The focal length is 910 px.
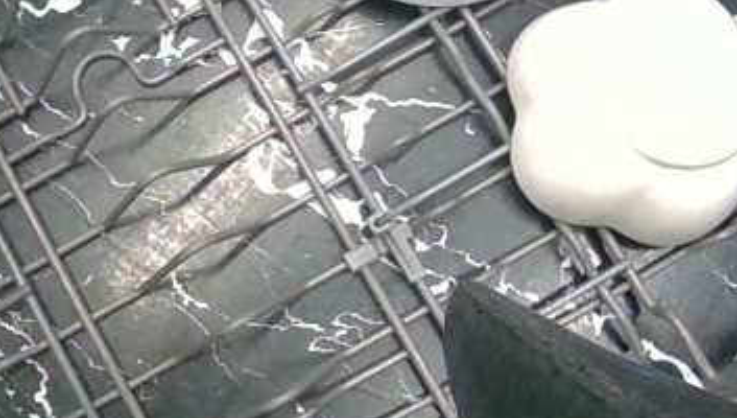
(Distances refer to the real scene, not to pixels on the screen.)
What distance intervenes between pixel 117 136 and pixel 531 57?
6.19 inches

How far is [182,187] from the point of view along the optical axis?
0.34m

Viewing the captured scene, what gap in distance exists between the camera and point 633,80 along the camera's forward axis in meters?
0.32

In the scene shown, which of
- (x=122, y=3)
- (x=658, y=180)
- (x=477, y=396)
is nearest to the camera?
(x=477, y=396)

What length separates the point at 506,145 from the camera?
35.7cm

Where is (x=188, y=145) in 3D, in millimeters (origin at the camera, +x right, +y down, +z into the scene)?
(-71, -25, 347)

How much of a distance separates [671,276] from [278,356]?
0.486 feet

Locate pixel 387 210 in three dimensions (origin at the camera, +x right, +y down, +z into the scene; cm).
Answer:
(0.5, 0.0, 35.2)

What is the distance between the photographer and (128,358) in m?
0.33

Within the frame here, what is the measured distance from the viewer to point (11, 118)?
0.34 metres

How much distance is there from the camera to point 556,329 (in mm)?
126

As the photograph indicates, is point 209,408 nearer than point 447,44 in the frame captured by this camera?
Yes

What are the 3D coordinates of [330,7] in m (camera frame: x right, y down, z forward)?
(-0.016, -0.079, 0.358)

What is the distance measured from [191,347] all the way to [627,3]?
0.20 metres

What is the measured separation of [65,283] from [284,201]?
9.0 centimetres

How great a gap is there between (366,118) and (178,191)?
3.08 inches

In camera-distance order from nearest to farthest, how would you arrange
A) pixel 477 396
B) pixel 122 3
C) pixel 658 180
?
pixel 477 396 < pixel 658 180 < pixel 122 3

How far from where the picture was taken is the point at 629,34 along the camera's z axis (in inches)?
12.94

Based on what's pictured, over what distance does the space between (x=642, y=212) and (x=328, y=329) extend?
11.6 centimetres

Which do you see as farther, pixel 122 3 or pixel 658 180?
pixel 122 3

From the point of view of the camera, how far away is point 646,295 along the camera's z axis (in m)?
0.35

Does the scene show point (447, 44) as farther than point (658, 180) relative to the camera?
Yes

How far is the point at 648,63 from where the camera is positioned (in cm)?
32.3
